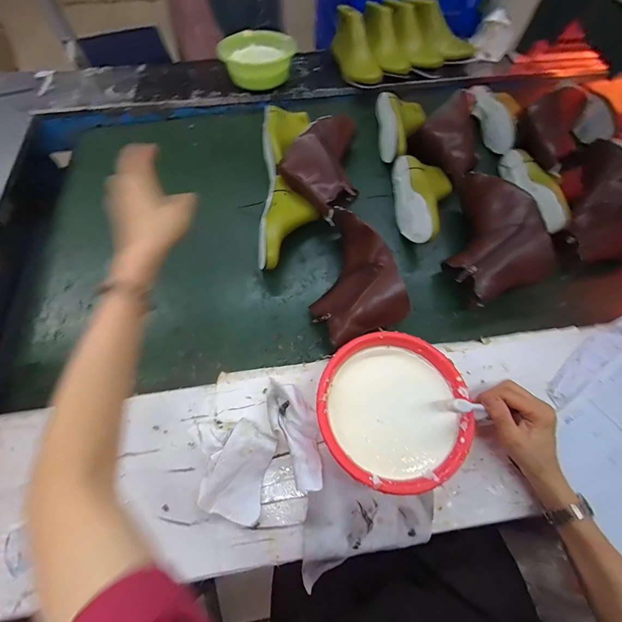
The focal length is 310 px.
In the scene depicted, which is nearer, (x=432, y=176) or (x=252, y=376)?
(x=252, y=376)

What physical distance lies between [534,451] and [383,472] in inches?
7.32

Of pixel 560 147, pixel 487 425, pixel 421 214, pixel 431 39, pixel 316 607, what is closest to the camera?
pixel 316 607

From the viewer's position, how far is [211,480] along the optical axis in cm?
39.1

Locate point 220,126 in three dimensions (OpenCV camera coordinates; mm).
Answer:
(-237, -486, 802)

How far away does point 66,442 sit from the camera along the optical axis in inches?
9.43

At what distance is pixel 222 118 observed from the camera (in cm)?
79.7

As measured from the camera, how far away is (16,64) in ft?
5.36

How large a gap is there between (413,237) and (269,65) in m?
0.60

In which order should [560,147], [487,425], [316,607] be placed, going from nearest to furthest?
[316,607] < [487,425] < [560,147]

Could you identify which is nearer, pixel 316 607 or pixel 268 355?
pixel 316 607

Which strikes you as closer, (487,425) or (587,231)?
(487,425)

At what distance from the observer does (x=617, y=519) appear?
42.3 cm

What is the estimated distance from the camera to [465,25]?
89.3cm

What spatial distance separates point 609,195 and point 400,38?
2.195ft

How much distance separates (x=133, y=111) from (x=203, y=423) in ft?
2.72

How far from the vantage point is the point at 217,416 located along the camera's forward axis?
1.446ft

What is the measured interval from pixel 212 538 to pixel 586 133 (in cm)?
124.7

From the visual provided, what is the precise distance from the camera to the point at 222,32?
84.1 centimetres

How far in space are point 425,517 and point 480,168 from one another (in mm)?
761

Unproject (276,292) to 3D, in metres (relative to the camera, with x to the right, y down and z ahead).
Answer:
(-0.065, -0.036, 0.581)

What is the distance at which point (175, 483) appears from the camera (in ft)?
1.35

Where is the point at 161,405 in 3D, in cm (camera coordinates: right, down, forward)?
(-21.8, 13.8, 44.6)
